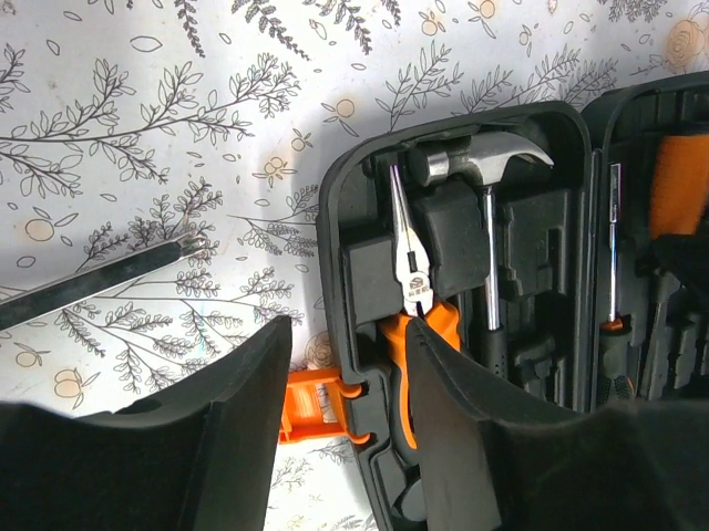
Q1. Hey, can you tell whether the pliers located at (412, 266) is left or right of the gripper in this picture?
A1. right

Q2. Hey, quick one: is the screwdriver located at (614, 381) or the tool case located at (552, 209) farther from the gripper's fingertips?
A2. screwdriver

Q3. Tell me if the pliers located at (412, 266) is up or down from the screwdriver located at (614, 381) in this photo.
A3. up

